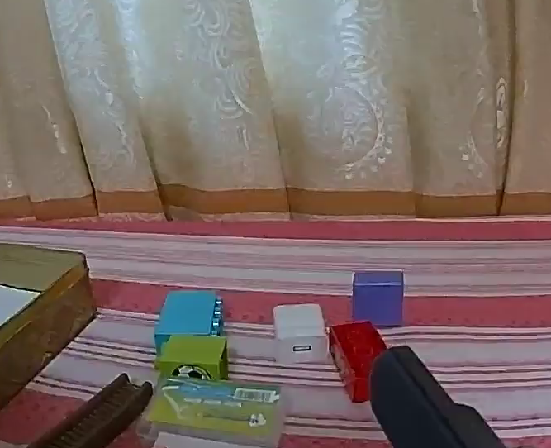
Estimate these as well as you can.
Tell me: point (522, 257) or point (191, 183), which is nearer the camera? It's point (522, 257).
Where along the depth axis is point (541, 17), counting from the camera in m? 0.477 m or so.
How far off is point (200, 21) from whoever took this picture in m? 0.516 m or so.
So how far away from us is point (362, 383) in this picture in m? 0.304 m or so.
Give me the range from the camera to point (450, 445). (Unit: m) Its depth is about 0.079 m.
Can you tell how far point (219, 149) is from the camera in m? About 0.586 m from the camera.
